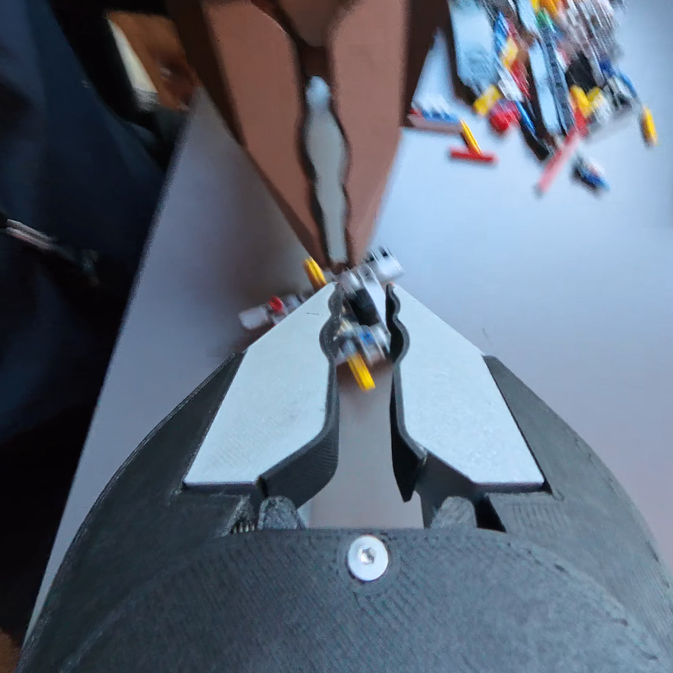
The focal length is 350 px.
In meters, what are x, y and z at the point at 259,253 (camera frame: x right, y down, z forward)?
(-0.043, -0.048, 0.199)

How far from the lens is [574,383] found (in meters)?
0.175

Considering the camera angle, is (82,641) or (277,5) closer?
(82,641)

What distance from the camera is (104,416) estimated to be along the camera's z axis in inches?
7.18

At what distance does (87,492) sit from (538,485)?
0.194 meters

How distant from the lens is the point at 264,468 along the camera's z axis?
0.224 feet

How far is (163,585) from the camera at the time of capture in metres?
0.051

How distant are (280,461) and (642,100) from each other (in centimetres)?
32.2

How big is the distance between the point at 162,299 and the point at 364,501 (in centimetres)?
14.8

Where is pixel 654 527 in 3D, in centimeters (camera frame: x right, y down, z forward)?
(15.3, 9.2, 15.8)

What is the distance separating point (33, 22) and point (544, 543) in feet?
0.949

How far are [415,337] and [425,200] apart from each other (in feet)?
0.443

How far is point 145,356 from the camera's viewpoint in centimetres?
18.8

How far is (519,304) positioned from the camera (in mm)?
186

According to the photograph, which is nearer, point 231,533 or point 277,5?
point 231,533

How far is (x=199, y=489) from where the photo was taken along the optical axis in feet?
0.219

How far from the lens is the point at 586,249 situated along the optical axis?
0.627 ft

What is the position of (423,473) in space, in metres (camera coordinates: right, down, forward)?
(0.018, 0.027, 0.070)

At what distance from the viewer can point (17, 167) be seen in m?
0.179

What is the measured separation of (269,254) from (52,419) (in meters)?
0.157
